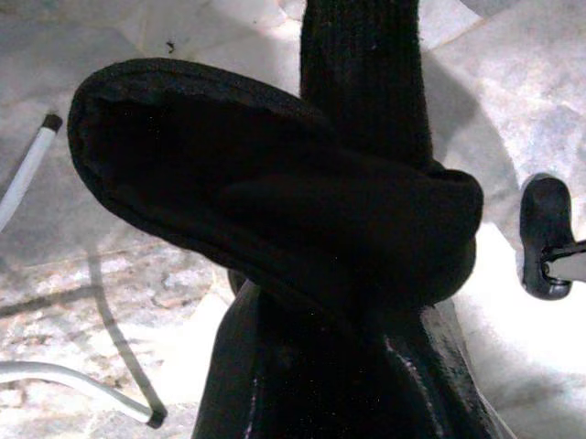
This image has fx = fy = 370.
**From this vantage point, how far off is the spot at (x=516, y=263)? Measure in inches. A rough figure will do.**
Looks like 23 in.

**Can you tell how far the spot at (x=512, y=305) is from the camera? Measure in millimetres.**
Close to 602 mm.

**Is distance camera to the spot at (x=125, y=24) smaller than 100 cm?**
yep

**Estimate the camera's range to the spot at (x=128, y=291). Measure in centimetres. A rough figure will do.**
Somewhere near 65 cm.

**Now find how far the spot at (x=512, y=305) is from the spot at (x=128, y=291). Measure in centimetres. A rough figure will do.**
About 65 cm apart.

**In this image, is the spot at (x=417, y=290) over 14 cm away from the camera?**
nope

